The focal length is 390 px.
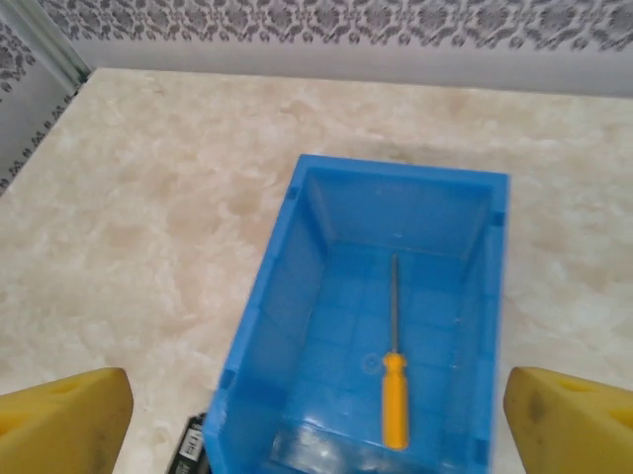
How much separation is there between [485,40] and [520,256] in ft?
0.801

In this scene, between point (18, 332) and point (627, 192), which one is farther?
point (18, 332)

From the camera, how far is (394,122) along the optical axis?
44.9 centimetres

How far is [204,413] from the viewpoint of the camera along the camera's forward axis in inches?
12.91

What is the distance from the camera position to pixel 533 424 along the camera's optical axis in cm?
8.3

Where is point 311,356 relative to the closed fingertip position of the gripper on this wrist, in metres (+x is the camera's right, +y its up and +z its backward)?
(-0.006, -0.066, -0.246)

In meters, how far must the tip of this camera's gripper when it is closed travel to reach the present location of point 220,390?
0.157

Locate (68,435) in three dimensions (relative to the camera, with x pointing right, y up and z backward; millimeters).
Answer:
(-46, -36, -72)

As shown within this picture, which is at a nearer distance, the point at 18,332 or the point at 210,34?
the point at 18,332

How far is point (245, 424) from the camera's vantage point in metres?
0.254

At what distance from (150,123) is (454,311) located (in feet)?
1.501

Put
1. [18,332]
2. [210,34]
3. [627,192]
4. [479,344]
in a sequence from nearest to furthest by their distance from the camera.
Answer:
[479,344], [627,192], [18,332], [210,34]

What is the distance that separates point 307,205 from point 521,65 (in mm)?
317

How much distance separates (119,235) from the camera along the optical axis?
0.450 meters

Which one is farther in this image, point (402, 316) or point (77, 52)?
point (77, 52)

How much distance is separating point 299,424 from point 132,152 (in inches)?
15.90

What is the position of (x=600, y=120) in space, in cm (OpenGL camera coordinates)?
(29.3, 12.4, -39.6)

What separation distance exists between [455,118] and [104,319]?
437mm

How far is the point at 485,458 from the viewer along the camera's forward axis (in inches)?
7.47

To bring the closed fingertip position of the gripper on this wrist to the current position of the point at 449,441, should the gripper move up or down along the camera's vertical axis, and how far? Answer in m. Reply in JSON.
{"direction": "down", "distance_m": 0.100}

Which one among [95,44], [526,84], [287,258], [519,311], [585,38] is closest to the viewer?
[287,258]

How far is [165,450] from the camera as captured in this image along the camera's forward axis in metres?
0.329

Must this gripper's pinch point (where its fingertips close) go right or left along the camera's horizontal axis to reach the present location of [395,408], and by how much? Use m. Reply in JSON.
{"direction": "right", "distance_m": 0.058}

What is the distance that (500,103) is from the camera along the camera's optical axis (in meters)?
0.433

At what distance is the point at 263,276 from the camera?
0.851 feet

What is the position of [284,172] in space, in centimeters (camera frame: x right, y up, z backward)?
(-3.7, 7.9, -44.6)

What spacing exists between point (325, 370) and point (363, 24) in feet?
1.260
